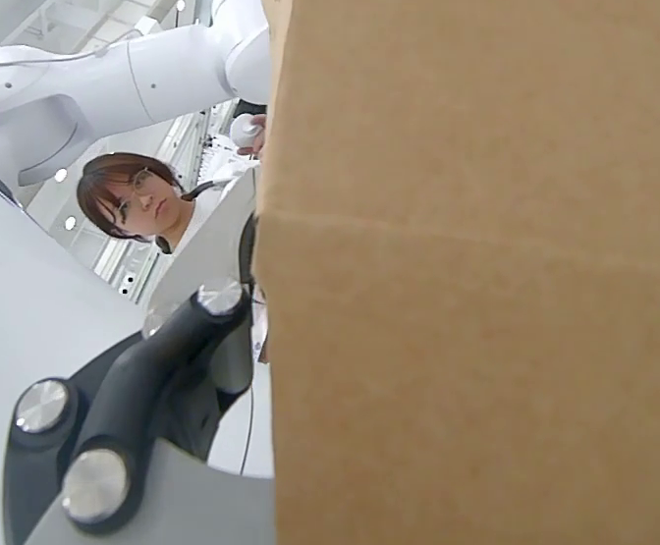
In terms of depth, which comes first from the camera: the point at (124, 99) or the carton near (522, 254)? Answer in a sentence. Comparing the point at (124, 99) and the carton near (522, 254), the smaller distance from the camera belongs to the carton near (522, 254).
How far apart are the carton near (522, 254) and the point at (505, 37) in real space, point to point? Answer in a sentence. The vector from the carton near (522, 254) to the point at (505, 37) has a length of 3.8cm.
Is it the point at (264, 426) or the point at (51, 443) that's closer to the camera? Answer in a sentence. Comparing how far the point at (264, 426) and the point at (51, 443) are from the camera, the nearer is the point at (51, 443).
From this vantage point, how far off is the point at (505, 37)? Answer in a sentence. By my estimate, the point at (505, 37) is 7.1cm from the camera.
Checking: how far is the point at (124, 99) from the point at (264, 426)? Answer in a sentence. distance from the point at (124, 99) to the point at (264, 426) is roughly 33.6cm
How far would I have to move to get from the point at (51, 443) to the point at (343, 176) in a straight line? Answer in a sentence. The direct distance between the point at (51, 443) and the point at (343, 176) works out to 5.6cm.
